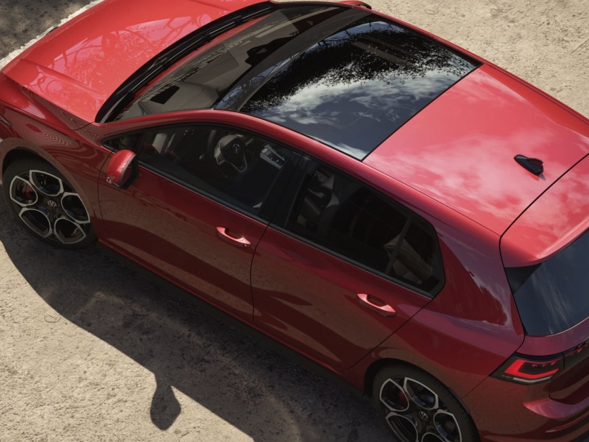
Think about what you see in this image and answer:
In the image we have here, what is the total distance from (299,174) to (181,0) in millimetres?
2457

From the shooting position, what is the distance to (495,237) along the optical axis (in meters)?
5.30

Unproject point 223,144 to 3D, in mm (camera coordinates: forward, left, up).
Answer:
(6053, 392, 425)

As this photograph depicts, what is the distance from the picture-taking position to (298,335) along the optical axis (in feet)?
20.3

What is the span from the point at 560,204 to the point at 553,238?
23cm

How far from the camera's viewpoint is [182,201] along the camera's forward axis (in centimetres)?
621

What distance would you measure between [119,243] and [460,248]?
2.37 meters

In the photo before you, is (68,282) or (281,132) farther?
(68,282)

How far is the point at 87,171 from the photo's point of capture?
6.58 m

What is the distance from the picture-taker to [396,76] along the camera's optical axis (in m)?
6.12

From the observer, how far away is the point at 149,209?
6.39 m

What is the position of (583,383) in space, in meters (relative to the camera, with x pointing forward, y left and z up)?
(5.51, -1.50, -0.84)

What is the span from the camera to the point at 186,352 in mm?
6657

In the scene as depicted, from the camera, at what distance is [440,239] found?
5.42 meters

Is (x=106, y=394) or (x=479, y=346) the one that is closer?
(x=479, y=346)

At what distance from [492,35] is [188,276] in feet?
12.4

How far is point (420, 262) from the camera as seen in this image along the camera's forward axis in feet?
18.1

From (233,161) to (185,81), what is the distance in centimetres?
75

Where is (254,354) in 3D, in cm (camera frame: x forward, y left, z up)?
(670, 24, -82)

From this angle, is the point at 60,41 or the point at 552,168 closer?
the point at 552,168

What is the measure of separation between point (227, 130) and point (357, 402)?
5.93ft
